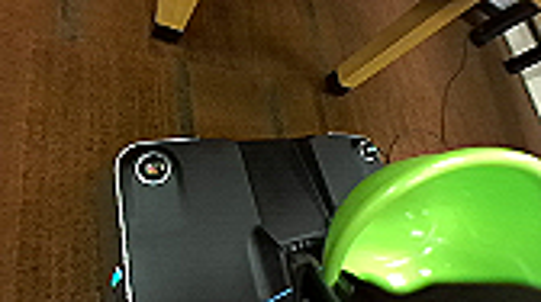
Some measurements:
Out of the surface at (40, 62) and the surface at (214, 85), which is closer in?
The surface at (40, 62) sits closer.
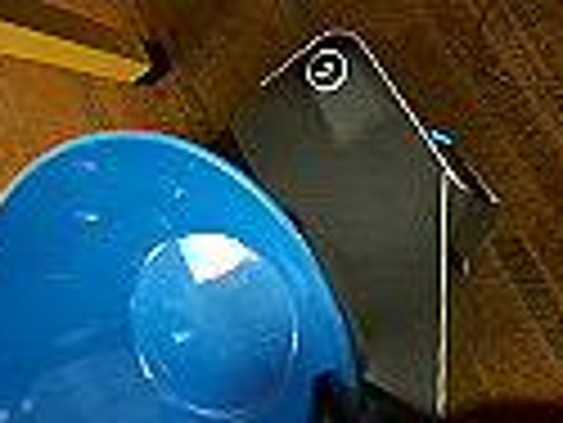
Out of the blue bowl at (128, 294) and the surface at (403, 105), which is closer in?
The blue bowl at (128, 294) sits closer.
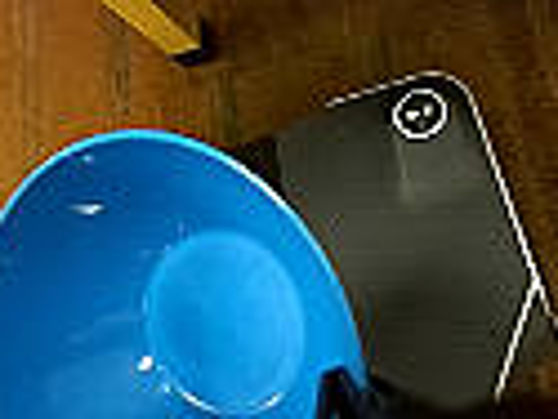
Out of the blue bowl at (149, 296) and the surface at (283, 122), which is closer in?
The blue bowl at (149, 296) sits closer.
